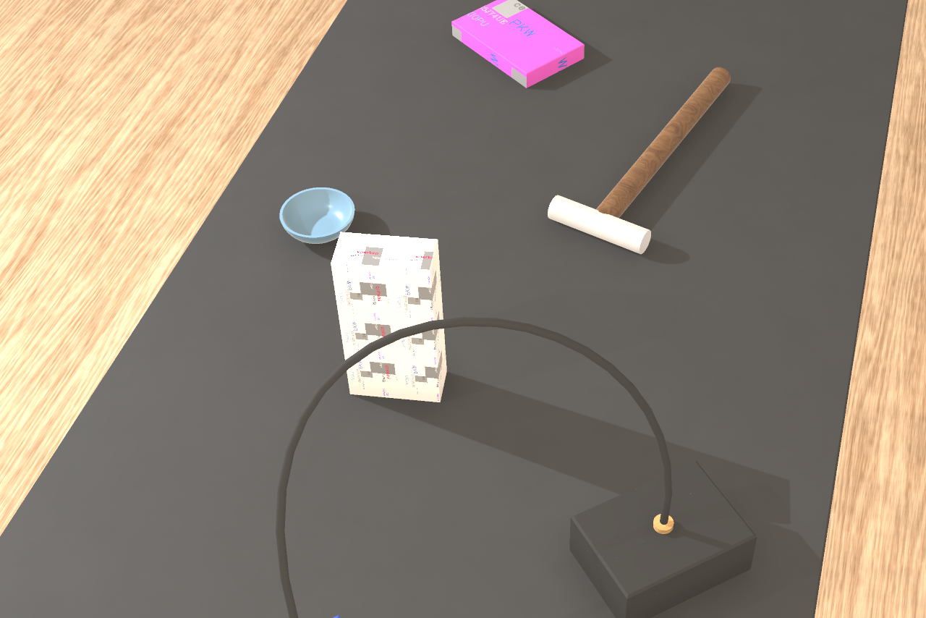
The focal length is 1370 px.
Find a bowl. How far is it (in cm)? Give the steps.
Position in the image: (317, 215)
Edge pixels: (279, 215), (353, 215)
Apparent size = 353 - 279 = 74 px
Physical size ≈ 7.9 cm
Depth = focal length × physical size / apparent size = 1370 × 7.9 / 74 = 146.3 cm
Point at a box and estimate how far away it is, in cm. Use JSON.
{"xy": [518, 40], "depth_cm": 166.9}
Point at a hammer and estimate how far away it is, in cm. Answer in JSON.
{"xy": [639, 175], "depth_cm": 148.2}
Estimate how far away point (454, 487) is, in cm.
123.0
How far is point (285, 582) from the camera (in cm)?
101.2
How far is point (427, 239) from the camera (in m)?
1.200
